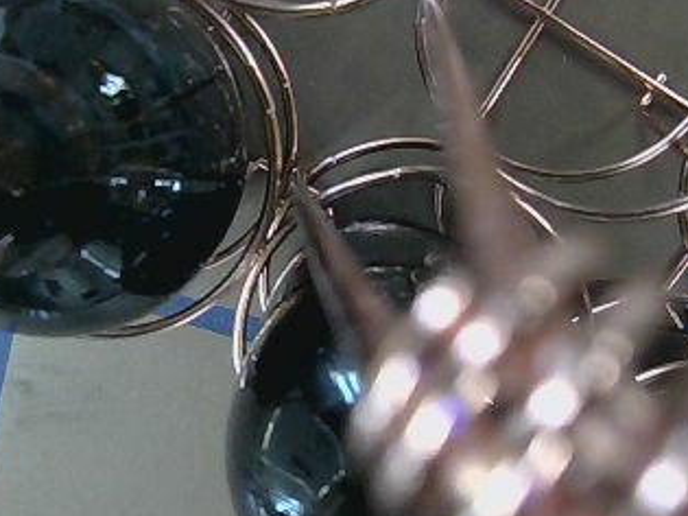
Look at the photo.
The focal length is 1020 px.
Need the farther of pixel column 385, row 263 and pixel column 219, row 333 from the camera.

pixel column 219, row 333

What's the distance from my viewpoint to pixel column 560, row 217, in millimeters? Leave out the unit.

352

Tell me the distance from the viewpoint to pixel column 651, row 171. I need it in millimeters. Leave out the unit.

348

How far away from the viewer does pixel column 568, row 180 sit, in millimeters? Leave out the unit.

348

